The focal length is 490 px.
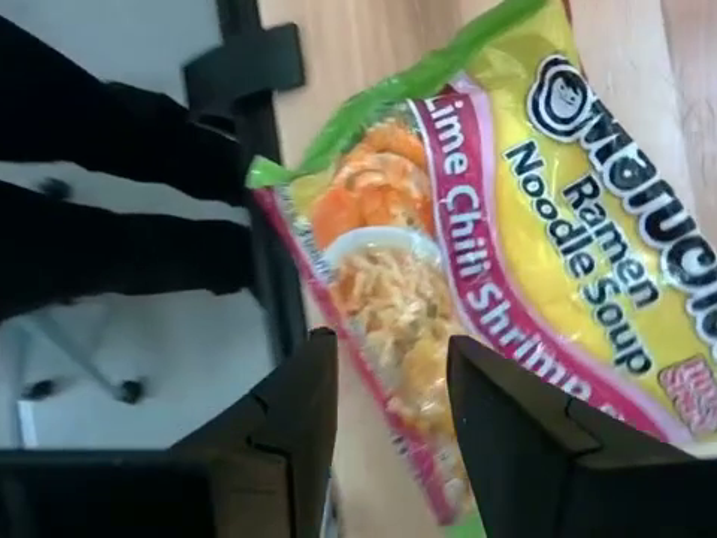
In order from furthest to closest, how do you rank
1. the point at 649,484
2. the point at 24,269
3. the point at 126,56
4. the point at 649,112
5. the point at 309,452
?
the point at 126,56
the point at 24,269
the point at 649,112
the point at 309,452
the point at 649,484

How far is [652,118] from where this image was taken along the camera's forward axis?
0.513 ft

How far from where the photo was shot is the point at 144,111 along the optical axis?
78.9cm

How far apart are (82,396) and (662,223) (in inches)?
59.41

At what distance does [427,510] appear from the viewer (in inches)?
7.59

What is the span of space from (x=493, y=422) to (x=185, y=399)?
1253 mm

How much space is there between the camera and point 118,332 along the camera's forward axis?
126.3 cm

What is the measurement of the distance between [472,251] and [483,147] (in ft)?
0.094

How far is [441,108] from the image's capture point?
13.9 centimetres

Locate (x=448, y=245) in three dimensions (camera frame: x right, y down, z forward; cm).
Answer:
(2.5, -0.7, 13.8)

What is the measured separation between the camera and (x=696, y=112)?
15.2 cm

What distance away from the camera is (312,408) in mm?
72

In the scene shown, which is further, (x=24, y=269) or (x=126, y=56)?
(x=126, y=56)

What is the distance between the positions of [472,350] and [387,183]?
65mm

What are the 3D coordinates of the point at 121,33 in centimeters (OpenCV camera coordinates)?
(-66.3, -65.9, 134.4)

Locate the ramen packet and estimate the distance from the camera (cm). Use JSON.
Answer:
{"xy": [574, 224], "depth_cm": 12.8}

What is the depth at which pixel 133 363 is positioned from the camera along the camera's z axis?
1.255 metres

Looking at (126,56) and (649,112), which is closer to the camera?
(649,112)
